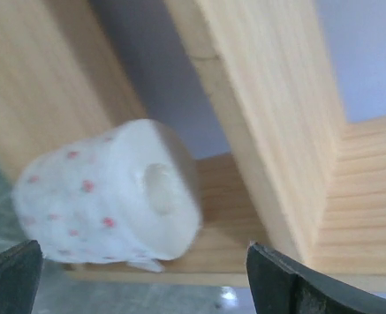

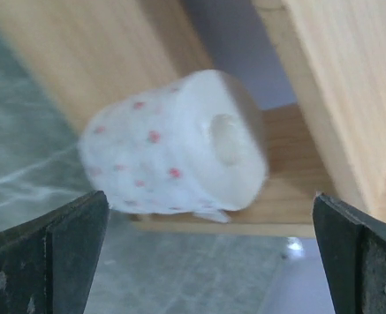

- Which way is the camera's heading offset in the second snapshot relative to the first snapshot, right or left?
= left
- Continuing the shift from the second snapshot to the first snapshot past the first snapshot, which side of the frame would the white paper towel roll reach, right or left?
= left
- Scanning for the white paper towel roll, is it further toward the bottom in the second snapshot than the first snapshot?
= no
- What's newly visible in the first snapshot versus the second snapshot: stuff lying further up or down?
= up
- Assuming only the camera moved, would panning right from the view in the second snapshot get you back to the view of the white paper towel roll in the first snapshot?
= yes
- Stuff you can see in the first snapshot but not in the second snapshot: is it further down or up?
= up
